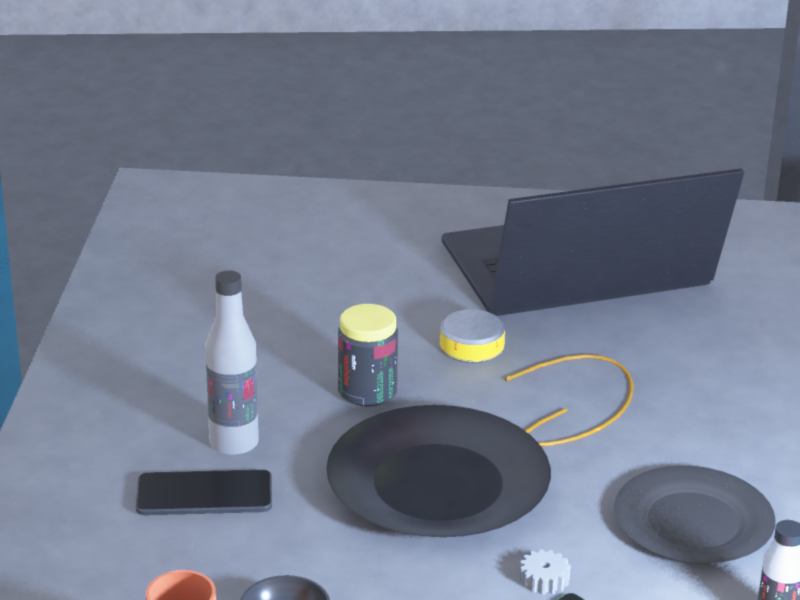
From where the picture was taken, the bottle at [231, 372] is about 7.5 ft away.
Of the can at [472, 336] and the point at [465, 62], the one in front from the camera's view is the can at [472, 336].
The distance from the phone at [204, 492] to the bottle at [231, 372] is 0.5 ft.
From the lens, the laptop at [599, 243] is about 8.4 ft away.
